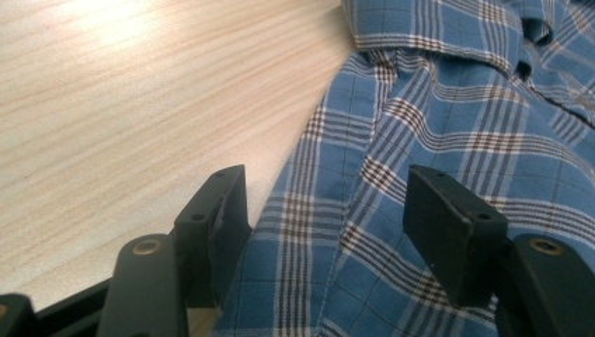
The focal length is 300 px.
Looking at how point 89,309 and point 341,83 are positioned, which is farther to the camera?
point 341,83

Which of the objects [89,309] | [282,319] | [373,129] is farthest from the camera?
[373,129]

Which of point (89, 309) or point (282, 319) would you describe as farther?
point (282, 319)

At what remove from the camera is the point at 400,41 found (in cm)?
16.2

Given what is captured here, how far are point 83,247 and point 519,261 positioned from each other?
11.6cm

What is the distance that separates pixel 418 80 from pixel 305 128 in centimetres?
7.6

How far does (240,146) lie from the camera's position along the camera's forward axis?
0.409ft

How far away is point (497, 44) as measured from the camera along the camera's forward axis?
173 mm

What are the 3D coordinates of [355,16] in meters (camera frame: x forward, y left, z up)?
(0.170, -0.034, 0.085)

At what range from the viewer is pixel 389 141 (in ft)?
0.44

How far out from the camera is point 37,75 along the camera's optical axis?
0.382 feet

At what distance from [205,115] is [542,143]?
14.7 centimetres

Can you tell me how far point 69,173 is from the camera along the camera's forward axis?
0.336 feet

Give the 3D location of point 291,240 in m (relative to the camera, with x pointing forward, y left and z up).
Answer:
(0.093, 0.001, -0.022)

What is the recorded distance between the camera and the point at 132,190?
0.11 meters

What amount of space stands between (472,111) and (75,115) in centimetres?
17.8

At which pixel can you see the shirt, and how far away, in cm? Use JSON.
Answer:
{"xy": [434, 141], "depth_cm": 15.1}

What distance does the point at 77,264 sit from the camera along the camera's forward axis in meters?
0.09
